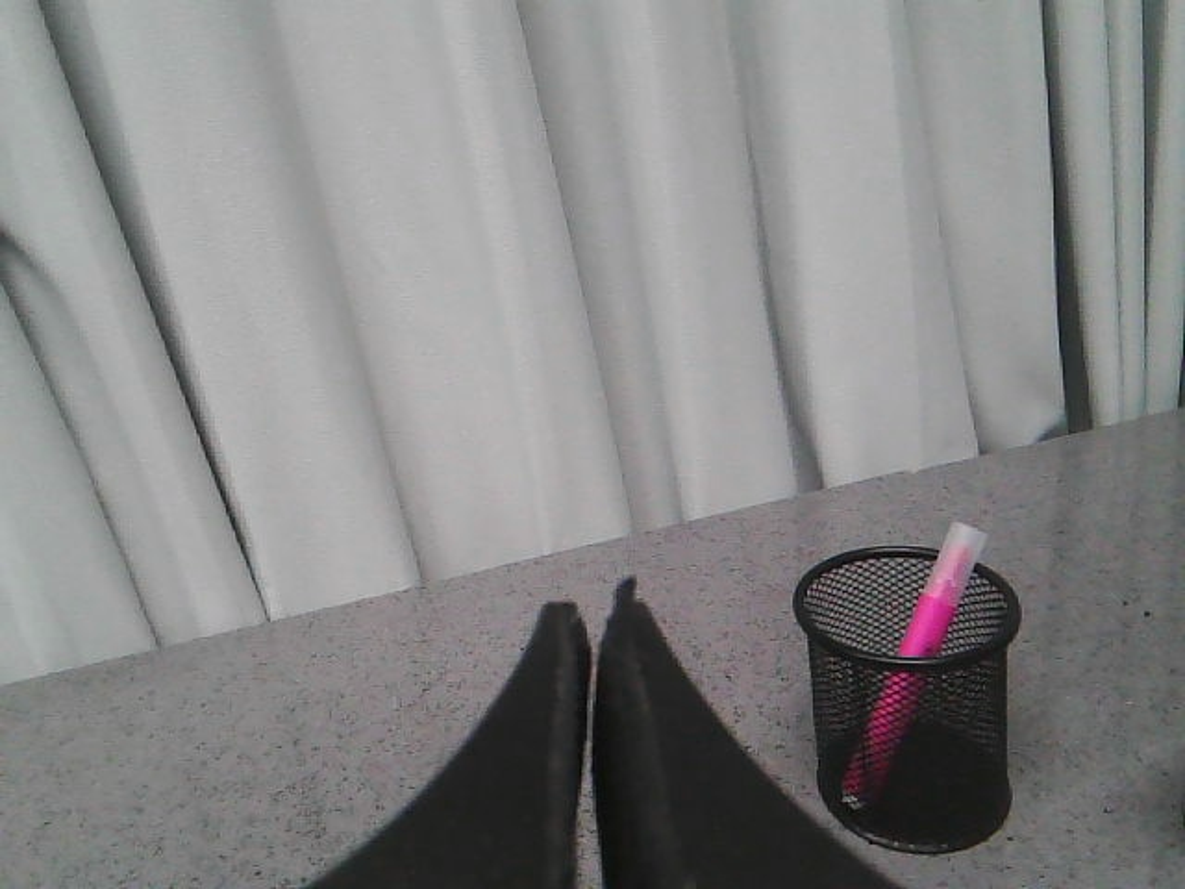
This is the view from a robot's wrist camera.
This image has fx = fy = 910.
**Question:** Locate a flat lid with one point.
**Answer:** There isn't a flat lid in this view.

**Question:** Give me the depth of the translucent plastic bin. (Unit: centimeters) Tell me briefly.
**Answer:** This image doesn't seem to have a translucent plastic bin in it.

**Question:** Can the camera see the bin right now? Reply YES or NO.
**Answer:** YES

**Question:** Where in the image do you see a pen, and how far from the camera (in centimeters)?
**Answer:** <921, 632>, 39.0 cm

